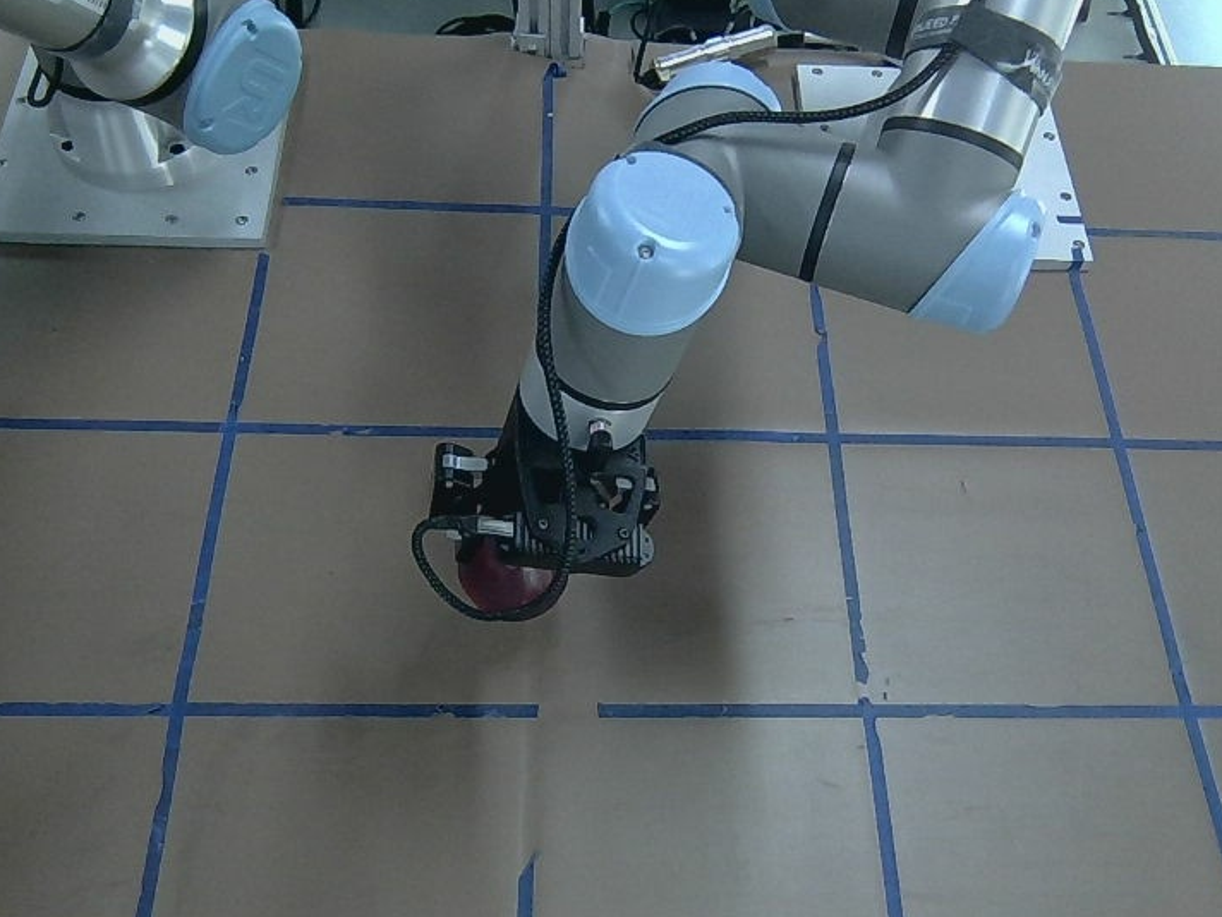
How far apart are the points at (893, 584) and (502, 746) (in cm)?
32.2
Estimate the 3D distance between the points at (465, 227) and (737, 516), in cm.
37.6
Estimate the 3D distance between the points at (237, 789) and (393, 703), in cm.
11.9
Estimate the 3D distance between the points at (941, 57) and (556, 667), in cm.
47.7
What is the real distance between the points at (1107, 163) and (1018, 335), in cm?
24.9
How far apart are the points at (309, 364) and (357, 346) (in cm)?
4.3
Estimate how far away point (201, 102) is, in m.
0.862
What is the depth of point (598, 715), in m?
0.852
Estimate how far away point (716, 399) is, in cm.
99.7
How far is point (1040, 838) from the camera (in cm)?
82.7
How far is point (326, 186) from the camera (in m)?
1.095
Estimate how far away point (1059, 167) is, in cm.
114.2
